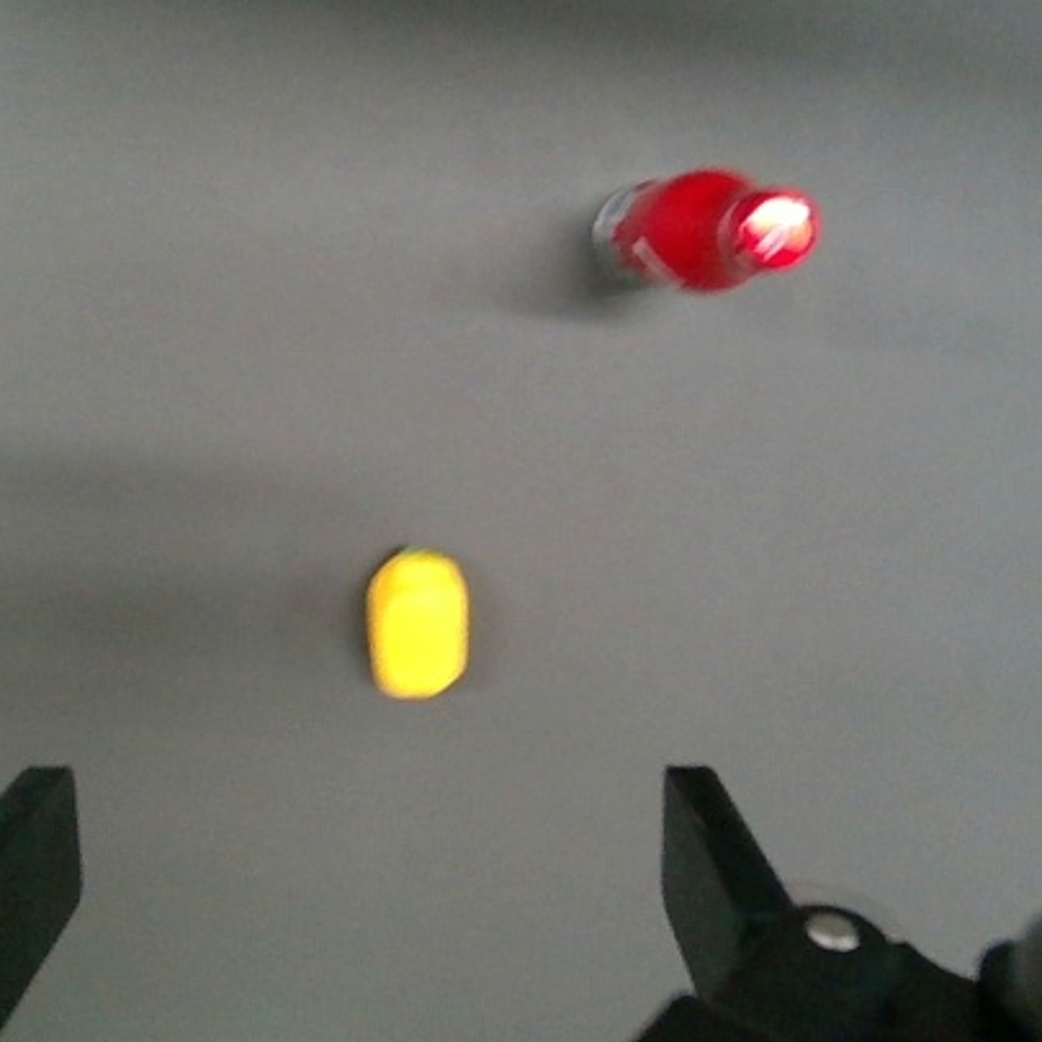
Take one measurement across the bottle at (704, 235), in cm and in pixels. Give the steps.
Actual size ≈ 4.9 cm
Opposite edges: (704, 168), (704, 292)
Size in pixels = 292 - 168 = 124 px
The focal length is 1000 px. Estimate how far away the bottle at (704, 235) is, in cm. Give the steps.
Depth = focal length × actual size / size in pixels = 1000 × 4.9 / 124 = 39.5 cm
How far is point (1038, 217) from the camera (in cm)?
52.7
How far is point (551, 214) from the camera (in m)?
0.513
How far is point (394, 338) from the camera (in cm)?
52.0
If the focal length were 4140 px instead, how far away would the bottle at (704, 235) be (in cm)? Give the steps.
Depth = focal length × actual size / size in pixels = 4140 × 4.9 / 124 = 163.6 cm
